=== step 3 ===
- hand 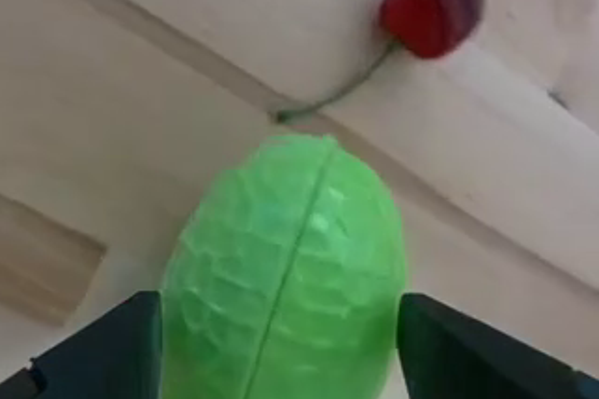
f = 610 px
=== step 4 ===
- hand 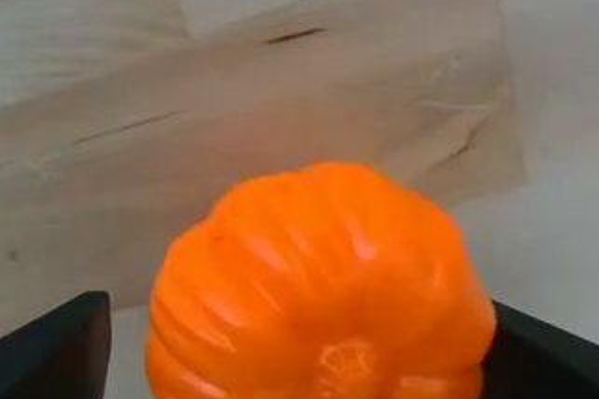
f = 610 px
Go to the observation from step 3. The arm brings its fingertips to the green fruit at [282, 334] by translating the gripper 0.0in left, 0.0in down and 0.2in back.
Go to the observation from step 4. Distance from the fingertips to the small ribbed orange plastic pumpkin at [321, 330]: 1.1in.
